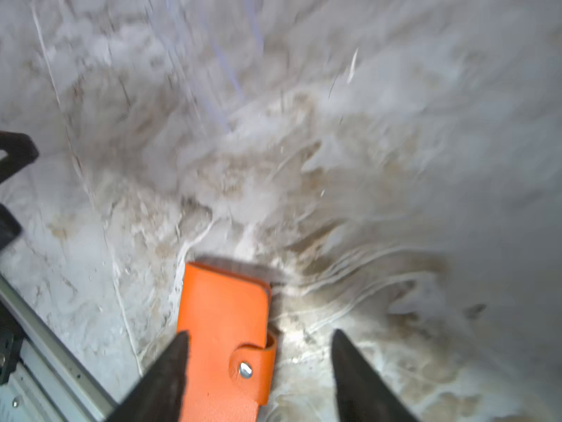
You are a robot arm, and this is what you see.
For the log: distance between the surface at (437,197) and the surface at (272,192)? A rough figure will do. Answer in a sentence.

The real-world distance between the surface at (437,197) and the surface at (272,192) is approximately 4 in.

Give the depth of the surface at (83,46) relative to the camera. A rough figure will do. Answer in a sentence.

The photo places the surface at (83,46) at a depth of 10 in.

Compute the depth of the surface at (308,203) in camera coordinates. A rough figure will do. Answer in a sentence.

The photo places the surface at (308,203) at a depth of 6 in.

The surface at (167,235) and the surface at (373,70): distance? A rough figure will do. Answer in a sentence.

The direct distance between the surface at (167,235) and the surface at (373,70) works out to 7 in.

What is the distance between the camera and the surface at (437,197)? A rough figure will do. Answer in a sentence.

The surface at (437,197) has a depth from the camera of 5 in.

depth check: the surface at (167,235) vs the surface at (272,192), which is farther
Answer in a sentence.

Between the surface at (167,235) and the surface at (272,192), the greater distance from the camera belongs to the surface at (167,235).

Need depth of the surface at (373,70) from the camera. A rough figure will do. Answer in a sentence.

The surface at (373,70) is at a depth of 6 in.

